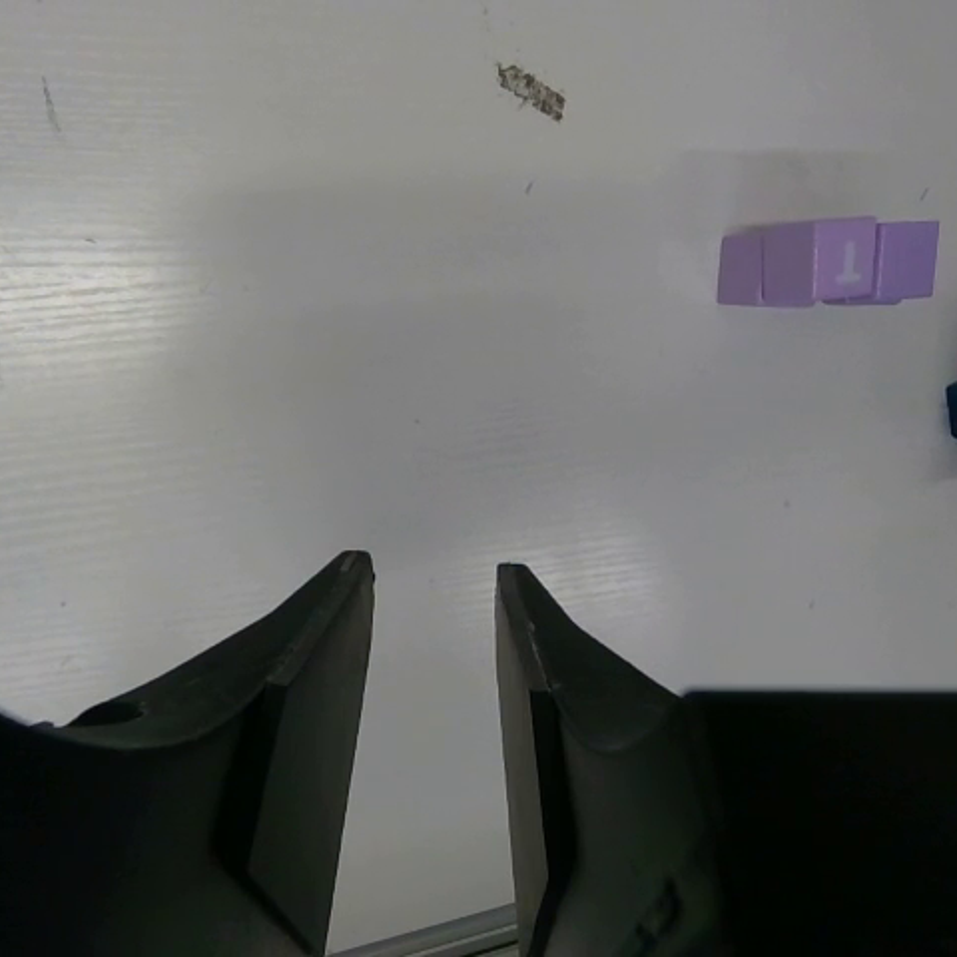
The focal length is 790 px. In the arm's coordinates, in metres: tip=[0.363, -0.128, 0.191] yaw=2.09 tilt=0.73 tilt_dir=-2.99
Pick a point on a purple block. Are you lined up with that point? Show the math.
Purple block: pixel (742, 250)
Going straight down, the gripper lands at: (311, 438)
Offset right in the picture ≈ 0.182 m
Offset up in the picture ≈ 0.077 m
Picture right, in the arm's axes = (cos(yaw), sin(yaw)) = (cos(2.09), sin(2.09)) = (-0.496, 0.868)
Picture up, in the arm's axes = (-sin(yaw), cos(yaw)) = (-0.868, -0.496)
Move = offset right × picture right + offset up × picture up = 0.182 × (-0.496, 0.868) + 0.077 × (-0.868, -0.496) = (-0.157, 0.120) m
Target = tip + move = (0.363, -0.128) + (-0.157, 0.120) = (0.206, -0.008) m
Distance to move = √((-0.157)² + 0.120²) = 0.198 m
Lined up (within 0.02 m)? 0.198 ≥ 0.02, so no
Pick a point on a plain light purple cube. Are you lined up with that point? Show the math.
Plain light purple cube: pixel (816, 260)
Going straight down, the gripper lands at: (311, 438)
Offset right in the picture ≈ 0.183 m
Offset up in the picture ≈ 0.070 m
Picture right, in the arm's axes = (cos(yaw), sin(yaw)) = (cos(2.09), sin(2.09)) = (-0.496, 0.868)
Picture up, in the arm's axes = (-sin(yaw), cos(yaw)) = (-0.868, -0.496)
Move = offset right × picture right + offset up × picture up = 0.183 × (-0.496, 0.868) + 0.070 × (-0.868, -0.496) = (-0.152, 0.124) m
Target = tip + move = (0.363, -0.128) + (-0.152, 0.124) = (0.211, -0.004) m
Distance to move = √((-0.152)² + 0.124²) = 0.196 m
Lined up (within 0.02 m)? 0.196 ≥ 0.02, so no
